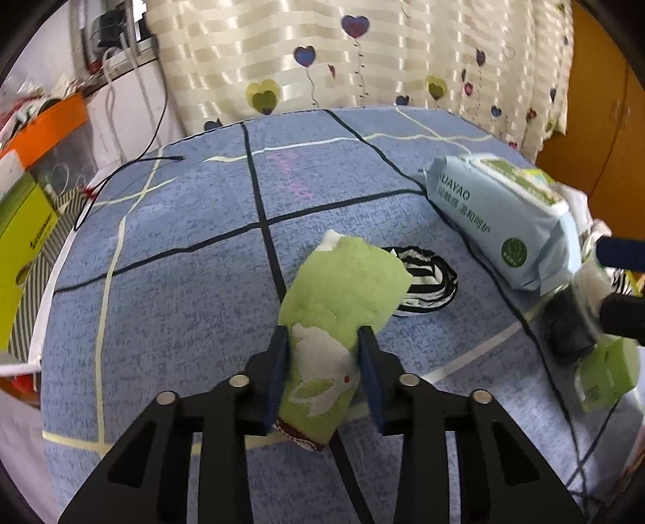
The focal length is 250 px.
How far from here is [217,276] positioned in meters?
0.173

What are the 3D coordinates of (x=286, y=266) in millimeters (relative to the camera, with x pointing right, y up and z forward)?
(-25, 3, 178)

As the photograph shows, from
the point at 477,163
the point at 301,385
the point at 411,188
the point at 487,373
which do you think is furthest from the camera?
the point at 411,188

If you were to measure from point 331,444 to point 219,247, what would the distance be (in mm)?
164

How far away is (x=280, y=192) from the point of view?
23.3 centimetres

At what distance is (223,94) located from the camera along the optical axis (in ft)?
1.170

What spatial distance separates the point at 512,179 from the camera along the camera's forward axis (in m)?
0.149

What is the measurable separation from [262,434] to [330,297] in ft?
0.231

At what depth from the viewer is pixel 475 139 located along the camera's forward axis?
367 mm

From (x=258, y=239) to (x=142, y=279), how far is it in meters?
0.109

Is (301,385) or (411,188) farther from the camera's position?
(411,188)

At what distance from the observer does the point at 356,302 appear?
0.390ft

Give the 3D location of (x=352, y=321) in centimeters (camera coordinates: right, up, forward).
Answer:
(1.5, -2.4, 11.6)

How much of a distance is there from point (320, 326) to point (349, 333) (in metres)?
0.014

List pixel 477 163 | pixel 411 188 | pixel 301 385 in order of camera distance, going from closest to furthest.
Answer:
pixel 301 385
pixel 477 163
pixel 411 188

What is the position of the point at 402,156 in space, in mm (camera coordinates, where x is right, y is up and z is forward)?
(107, 150, 291)

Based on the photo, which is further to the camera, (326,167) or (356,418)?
(326,167)

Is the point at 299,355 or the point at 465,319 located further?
the point at 465,319

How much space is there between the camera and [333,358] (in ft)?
0.353

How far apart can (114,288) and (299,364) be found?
18.8cm

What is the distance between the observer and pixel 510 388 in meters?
0.115

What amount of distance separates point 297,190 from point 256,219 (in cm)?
5.4

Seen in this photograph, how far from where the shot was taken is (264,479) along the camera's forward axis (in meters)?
0.094
